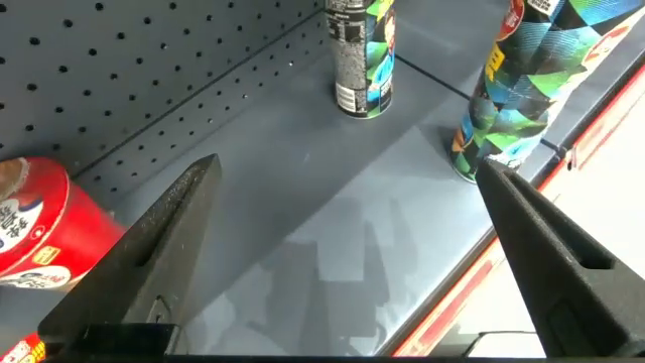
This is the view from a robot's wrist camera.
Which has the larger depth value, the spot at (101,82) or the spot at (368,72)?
The spot at (368,72).

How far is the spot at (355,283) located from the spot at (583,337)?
20.3 cm.

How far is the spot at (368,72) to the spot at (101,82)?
22.4 cm.

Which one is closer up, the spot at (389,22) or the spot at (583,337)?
The spot at (583,337).

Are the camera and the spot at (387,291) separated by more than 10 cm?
Yes.

